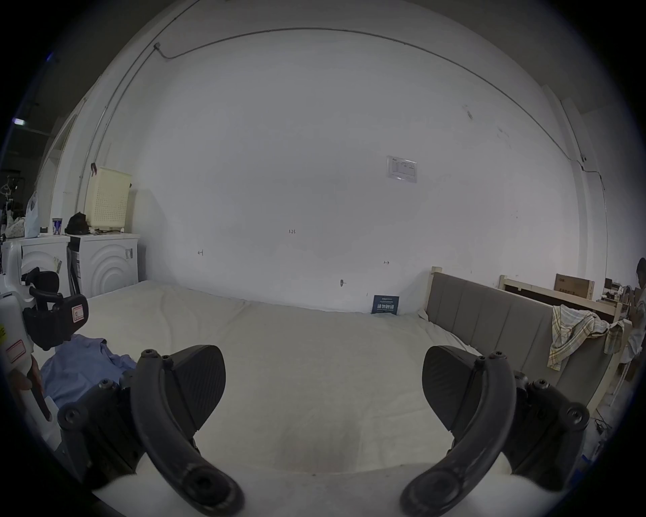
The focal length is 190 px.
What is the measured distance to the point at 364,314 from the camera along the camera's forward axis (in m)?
1.124

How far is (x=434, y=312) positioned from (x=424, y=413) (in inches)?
30.18

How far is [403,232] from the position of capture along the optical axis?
116.4 cm

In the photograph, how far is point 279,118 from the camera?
1.081 meters

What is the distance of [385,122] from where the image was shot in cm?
109.4

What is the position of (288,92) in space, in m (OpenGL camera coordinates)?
(-0.259, 1.236, -1.055)

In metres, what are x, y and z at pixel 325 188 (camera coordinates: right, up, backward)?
(0.013, 0.437, -1.134)

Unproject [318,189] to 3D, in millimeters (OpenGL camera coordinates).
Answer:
(-30, 428, -1134)

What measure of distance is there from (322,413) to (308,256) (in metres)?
0.891

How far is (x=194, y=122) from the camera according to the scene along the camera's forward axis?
3.467ft

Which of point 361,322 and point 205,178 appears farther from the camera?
point 205,178

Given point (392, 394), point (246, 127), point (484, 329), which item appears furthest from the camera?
point (246, 127)

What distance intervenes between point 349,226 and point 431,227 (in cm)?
57.8

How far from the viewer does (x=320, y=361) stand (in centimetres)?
60.2

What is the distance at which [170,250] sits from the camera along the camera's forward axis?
1147 millimetres

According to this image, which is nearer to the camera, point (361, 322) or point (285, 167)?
point (361, 322)

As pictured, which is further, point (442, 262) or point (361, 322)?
point (442, 262)

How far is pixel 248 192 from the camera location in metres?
1.127

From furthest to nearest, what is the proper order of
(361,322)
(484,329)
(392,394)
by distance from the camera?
(361,322) → (484,329) → (392,394)

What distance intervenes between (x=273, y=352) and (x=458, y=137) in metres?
1.931

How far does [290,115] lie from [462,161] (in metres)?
1.355

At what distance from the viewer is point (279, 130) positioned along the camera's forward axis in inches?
42.94

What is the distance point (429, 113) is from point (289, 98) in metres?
1.103
